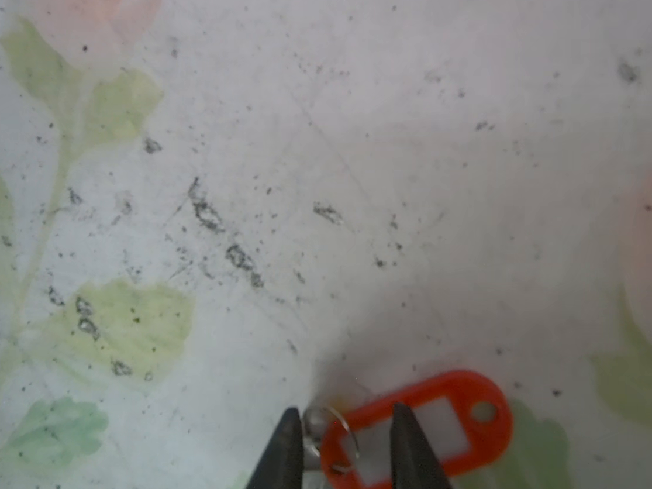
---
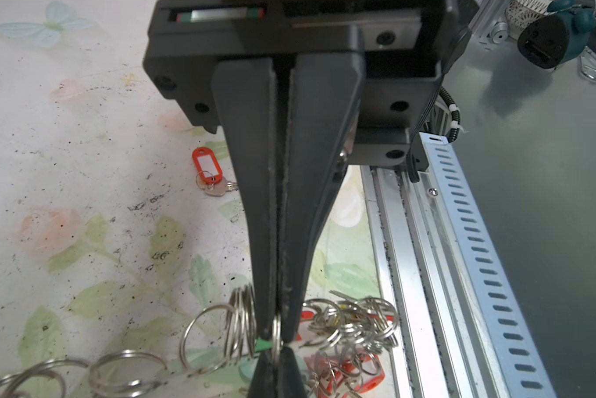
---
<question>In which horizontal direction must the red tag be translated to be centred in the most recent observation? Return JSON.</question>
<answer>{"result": "right"}</answer>
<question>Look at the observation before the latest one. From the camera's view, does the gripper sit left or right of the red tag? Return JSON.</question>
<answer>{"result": "left"}</answer>
